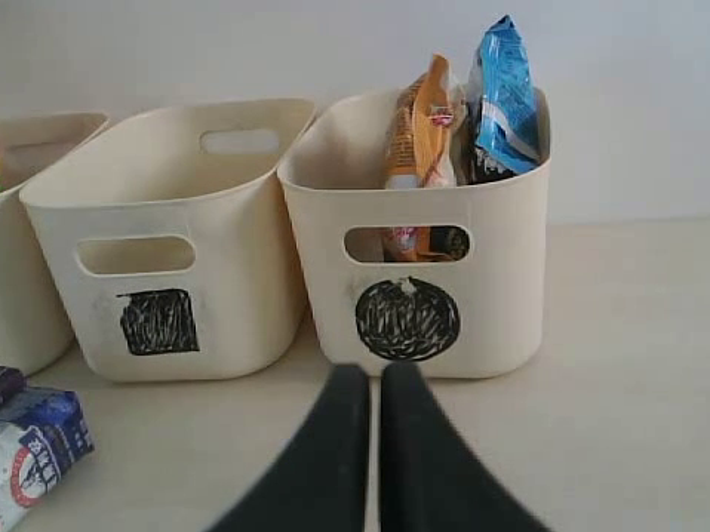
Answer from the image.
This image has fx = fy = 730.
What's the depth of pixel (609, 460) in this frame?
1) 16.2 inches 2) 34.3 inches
1) 16.2 inches
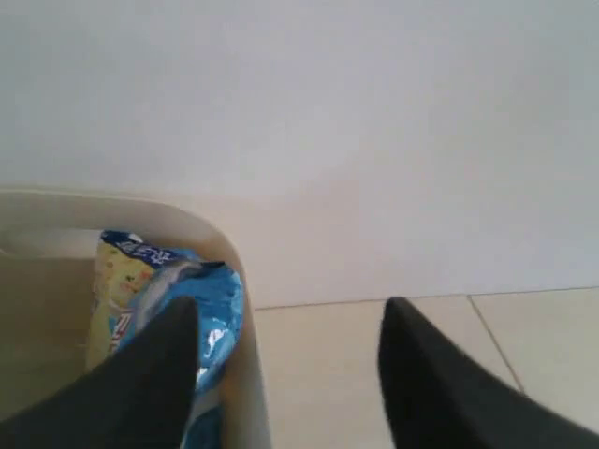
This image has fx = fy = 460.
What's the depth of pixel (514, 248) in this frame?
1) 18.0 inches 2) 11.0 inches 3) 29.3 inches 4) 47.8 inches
1) 18.0 inches
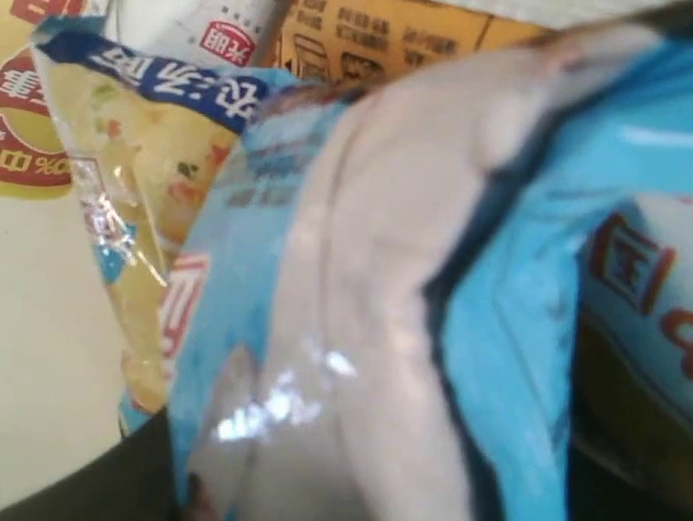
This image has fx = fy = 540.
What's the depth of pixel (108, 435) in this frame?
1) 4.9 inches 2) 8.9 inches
2) 8.9 inches
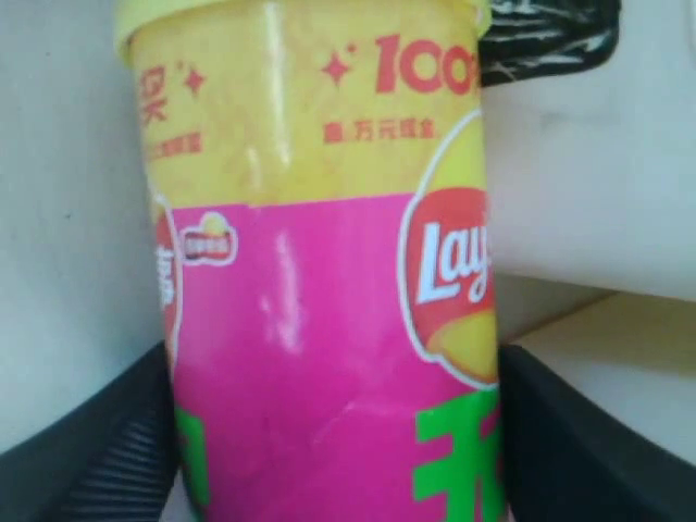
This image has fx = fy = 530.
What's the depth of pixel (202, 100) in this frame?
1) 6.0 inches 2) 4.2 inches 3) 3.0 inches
3) 3.0 inches
